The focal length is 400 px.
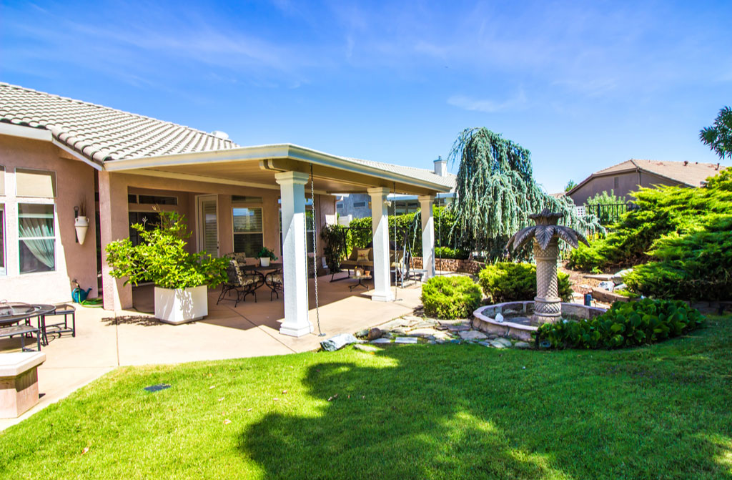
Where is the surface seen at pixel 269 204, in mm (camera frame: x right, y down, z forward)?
(-3002, -1086, 12391)

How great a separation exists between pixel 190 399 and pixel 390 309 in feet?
16.2

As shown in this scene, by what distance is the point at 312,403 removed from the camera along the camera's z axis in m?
3.79

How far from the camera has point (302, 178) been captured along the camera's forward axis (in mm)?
6277

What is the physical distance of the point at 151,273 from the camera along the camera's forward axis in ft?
23.2

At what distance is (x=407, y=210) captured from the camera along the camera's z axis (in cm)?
2241

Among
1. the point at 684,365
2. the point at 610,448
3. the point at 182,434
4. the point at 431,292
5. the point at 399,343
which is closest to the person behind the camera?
the point at 610,448

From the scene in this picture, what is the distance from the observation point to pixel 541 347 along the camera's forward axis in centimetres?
545

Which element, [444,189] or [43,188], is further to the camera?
[444,189]

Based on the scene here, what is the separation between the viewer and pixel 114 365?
16.4ft

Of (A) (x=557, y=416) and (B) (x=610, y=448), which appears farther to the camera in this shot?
(A) (x=557, y=416)

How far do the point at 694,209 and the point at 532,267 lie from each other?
542 centimetres

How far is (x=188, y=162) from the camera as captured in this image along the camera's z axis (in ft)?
20.9

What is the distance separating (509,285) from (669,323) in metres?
2.86

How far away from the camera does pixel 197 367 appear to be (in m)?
4.89

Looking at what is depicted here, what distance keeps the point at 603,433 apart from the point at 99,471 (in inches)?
141

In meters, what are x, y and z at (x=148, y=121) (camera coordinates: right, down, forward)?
(-6.71, -3.64, 12.32)

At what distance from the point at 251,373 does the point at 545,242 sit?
14.6 feet

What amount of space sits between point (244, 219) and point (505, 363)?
9371 millimetres

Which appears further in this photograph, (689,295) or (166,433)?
(689,295)

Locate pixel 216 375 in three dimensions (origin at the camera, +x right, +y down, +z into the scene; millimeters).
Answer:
(-1736, 1566, 4633)

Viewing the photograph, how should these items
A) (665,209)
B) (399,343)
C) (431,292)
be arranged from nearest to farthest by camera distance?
(399,343)
(431,292)
(665,209)

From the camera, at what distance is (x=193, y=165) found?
700 centimetres
